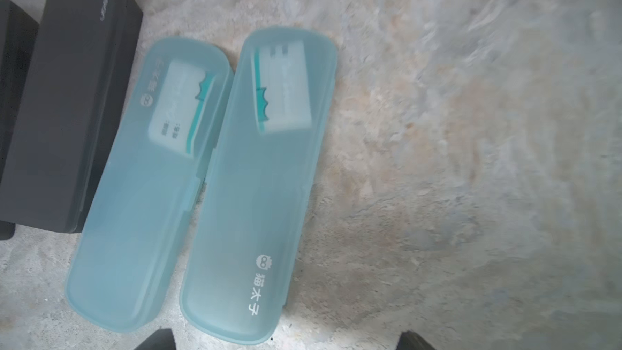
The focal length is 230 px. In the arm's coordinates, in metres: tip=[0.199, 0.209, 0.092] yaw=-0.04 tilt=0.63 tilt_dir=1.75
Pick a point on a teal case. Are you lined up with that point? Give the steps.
Teal case: pixel (137, 221)
Where the gripper would land if it went straight down: (310, 293)
Offset right in the image ≈ -0.136 m
Offset up in the image ≈ 0.050 m
Image right, in the arm's axes = (cos(yaw), sin(yaw)) = (cos(-0.04), sin(-0.04)) = (0.999, -0.040)
Image up, in the arm's axes = (-sin(yaw), cos(yaw)) = (0.040, 0.999)
Move = offset right · image right + offset up · image up = -0.136 · (0.999, -0.040) + 0.050 · (0.040, 0.999) = (-0.134, 0.055) m
Target = tip + move = (0.199, 0.209) + (-0.134, 0.055) = (0.065, 0.264) m
Distance to move = √((-0.134)² + 0.055²) = 0.145 m
Lined up (within 0.02 m)? 0.145 ≥ 0.02, so no
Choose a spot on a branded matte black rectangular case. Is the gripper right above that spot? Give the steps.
Branded matte black rectangular case: pixel (68, 121)
Where the gripper would land if it went straight down: (310, 293)
Offset right in the image ≈ -0.200 m
Offset up in the image ≈ 0.128 m
Image right, in the arm's axes = (cos(yaw), sin(yaw)) = (cos(-0.04), sin(-0.04)) = (0.999, -0.040)
Image up, in the arm's axes = (-sin(yaw), cos(yaw)) = (0.040, 0.999)
Move = offset right · image right + offset up · image up = -0.200 · (0.999, -0.040) + 0.128 · (0.040, 0.999) = (-0.195, 0.136) m
Target = tip + move = (0.199, 0.209) + (-0.195, 0.136) = (0.004, 0.345) m
Distance to move = √((-0.195)² + 0.136²) = 0.238 m
Lined up (within 0.02 m)? 0.238 ≥ 0.02, so no
